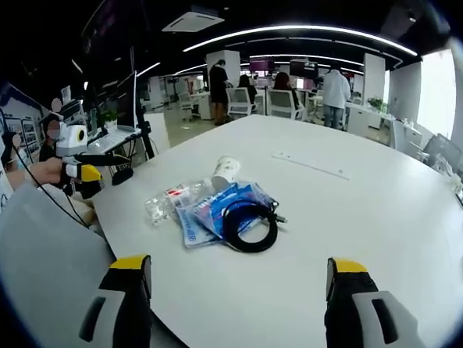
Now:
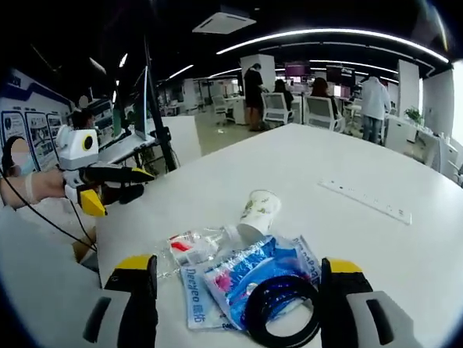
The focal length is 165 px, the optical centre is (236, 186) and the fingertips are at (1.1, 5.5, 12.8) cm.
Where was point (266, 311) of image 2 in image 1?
[237, 225]
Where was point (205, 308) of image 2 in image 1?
[195, 231]
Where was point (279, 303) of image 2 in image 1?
[244, 219]
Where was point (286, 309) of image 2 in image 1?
[250, 224]
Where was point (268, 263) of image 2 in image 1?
[233, 197]
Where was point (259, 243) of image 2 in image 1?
[226, 188]
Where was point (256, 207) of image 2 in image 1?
[223, 166]
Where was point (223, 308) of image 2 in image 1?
[208, 226]
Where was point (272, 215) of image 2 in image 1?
[234, 171]
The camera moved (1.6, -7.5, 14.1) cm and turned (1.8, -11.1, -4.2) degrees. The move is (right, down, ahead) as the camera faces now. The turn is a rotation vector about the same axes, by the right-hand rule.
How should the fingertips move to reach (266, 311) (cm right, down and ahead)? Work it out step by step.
Same point in image 1: (237, 225)
Lens distortion: too large to triangulate
Depth by eye ≈ 16.8 cm
Right of the camera ≈ 3.9 cm
Down from the camera ≈ 16.4 cm
From the fingertips = (right, down, depth) - fingertips = (3.9, 16.4, 16.8) - (1.1, 5.5, 12.8) = (2.8, 10.9, 4.0) cm
Between the fingers? no
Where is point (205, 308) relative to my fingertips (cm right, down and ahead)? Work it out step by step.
Same point in image 1: (195, 231)
Lens distortion: too large to triangulate
Depth by eye ≈ 18.5 cm
Right of the camera ≈ -4.4 cm
Down from the camera ≈ 17.4 cm
From the fingertips = (right, down, depth) - fingertips = (-4.4, 17.4, 18.5) - (1.1, 5.5, 12.8) = (-5.5, 11.9, 5.7) cm
Between the fingers? no
